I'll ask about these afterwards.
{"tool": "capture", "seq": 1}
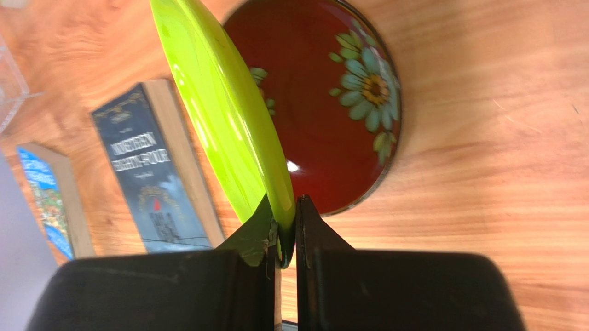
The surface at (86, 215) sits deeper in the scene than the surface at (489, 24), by 0.351 m.
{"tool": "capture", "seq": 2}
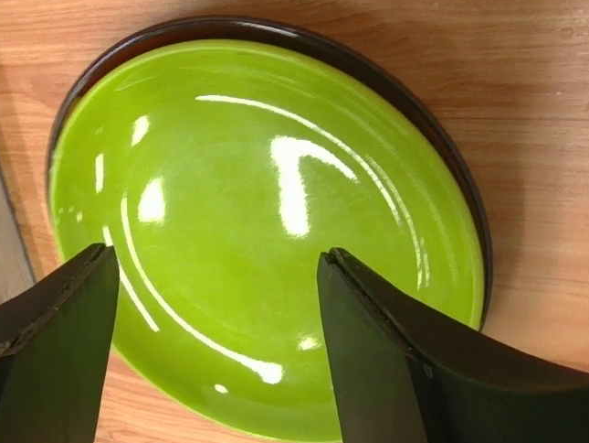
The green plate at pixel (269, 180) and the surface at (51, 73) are 0.098 m apart.
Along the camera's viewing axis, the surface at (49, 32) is 0.205 m out.
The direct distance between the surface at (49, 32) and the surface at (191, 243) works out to 0.094 m.
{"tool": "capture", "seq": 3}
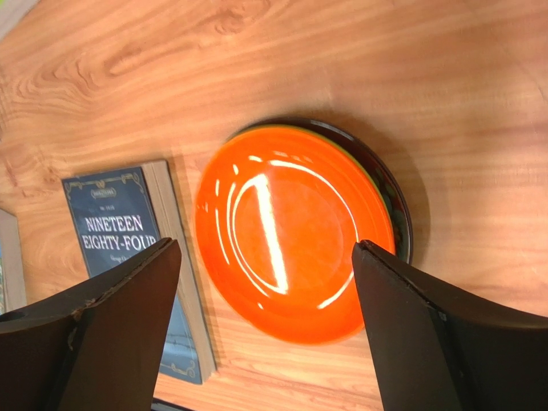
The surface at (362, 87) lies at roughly 0.226 m from the camera.
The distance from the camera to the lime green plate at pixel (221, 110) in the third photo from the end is 0.166 m.
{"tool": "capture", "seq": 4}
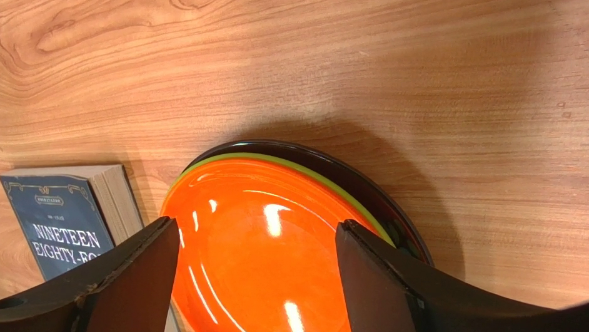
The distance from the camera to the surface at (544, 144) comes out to 0.160 m.
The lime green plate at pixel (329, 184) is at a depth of 0.171 m.
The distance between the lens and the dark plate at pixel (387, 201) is 0.174 m.
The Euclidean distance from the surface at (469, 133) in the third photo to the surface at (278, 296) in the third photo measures 0.159 m.
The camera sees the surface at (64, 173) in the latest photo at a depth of 0.271 m.
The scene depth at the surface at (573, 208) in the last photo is 0.164 m.
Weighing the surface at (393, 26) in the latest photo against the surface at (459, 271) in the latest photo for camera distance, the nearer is the surface at (393, 26) in the latest photo.
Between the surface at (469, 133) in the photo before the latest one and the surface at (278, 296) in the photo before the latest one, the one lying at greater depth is the surface at (278, 296) in the photo before the latest one.
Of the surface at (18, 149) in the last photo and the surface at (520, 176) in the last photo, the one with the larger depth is the surface at (18, 149) in the last photo.
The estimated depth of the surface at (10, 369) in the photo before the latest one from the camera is 0.054 m.
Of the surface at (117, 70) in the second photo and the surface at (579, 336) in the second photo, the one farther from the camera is the surface at (579, 336) in the second photo.
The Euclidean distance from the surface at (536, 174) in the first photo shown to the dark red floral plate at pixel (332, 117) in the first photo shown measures 0.117 m.
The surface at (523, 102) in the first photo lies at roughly 0.152 m from the camera.
